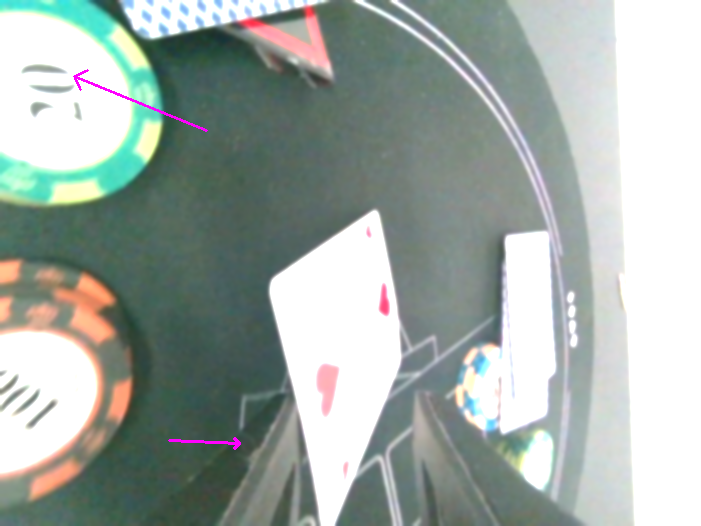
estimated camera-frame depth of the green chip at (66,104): 7.9 centimetres.
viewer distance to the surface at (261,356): 12.8 centimetres.
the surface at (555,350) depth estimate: 27.5 centimetres.
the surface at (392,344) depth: 16.4 centimetres.
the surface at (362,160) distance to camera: 15.1 centimetres.
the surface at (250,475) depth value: 6.0 centimetres.
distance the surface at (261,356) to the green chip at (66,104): 8.0 centimetres.
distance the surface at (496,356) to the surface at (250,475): 16.8 centimetres.
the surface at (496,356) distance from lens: 20.4 centimetres.
